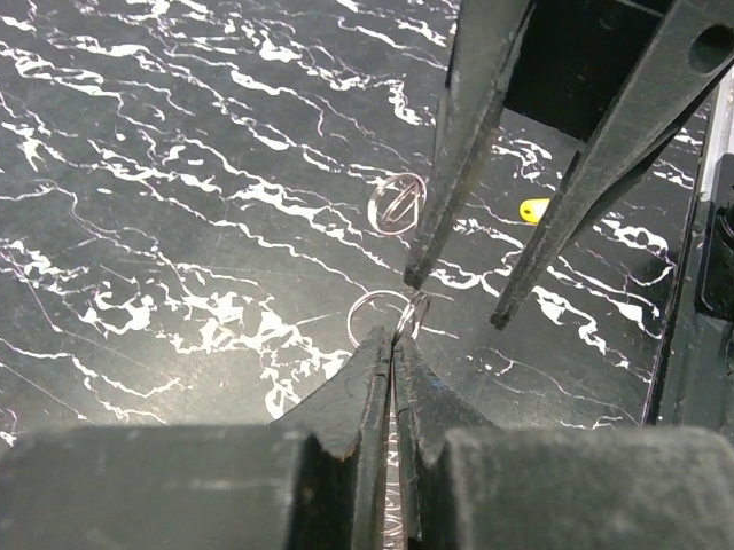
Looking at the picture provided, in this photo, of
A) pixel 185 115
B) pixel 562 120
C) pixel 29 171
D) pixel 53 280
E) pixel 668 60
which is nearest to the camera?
pixel 668 60

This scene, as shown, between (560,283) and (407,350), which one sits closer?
(407,350)

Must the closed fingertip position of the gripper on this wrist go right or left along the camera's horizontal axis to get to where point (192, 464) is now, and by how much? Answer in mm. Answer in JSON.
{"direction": "left", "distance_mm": 19}

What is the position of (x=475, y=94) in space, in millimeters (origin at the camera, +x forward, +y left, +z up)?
(120, -27, 44)

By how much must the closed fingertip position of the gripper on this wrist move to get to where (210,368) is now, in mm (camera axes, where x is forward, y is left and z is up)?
(160, 103, -38)

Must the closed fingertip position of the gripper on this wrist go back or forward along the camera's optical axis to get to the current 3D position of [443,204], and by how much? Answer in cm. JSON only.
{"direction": "back", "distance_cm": 2.2}

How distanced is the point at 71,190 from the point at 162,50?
0.608ft

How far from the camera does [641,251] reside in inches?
15.17

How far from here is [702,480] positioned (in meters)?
0.03

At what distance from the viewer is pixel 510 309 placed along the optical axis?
0.13m

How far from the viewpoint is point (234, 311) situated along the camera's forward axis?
1.089 ft

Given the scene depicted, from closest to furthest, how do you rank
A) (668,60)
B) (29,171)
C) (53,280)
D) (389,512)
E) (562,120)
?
(668,60) → (562,120) → (389,512) → (53,280) → (29,171)

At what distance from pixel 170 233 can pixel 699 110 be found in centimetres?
53.0

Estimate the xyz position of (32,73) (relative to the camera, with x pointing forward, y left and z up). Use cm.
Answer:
(45.1, 29.2, 17.6)

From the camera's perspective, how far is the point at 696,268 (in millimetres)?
383

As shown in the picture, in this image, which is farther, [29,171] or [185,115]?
[185,115]

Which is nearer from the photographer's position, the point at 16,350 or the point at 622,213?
the point at 16,350

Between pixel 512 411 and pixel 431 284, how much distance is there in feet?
0.34

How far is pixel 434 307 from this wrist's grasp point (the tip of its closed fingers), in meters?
0.20

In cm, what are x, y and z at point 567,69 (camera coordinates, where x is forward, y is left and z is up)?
(14.8, -6.2, 6.3)

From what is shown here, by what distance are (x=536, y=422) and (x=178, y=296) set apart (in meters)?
0.24

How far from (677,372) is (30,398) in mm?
409

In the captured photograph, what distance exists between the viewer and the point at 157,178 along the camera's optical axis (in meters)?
0.39

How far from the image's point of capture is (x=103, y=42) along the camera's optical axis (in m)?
0.48

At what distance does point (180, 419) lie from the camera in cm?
29.0

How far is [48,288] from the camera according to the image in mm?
333
